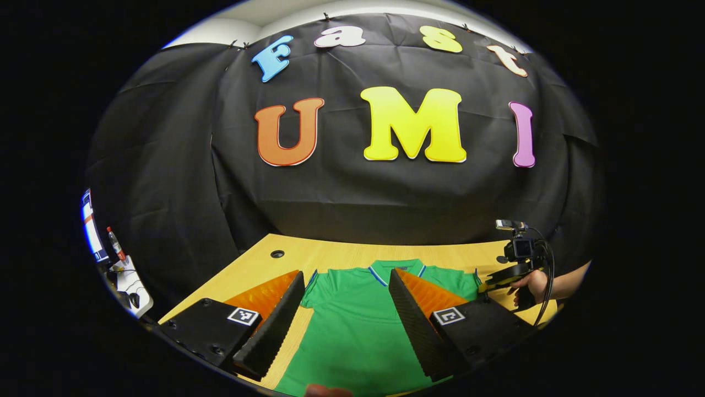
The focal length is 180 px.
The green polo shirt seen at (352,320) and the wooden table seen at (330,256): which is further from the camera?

wooden table

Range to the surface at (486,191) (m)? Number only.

0.482

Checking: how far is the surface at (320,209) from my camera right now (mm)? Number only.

634

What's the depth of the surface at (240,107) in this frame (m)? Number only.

0.574

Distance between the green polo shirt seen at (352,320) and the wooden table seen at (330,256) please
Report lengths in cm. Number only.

29.4

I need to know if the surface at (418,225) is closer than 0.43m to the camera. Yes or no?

no

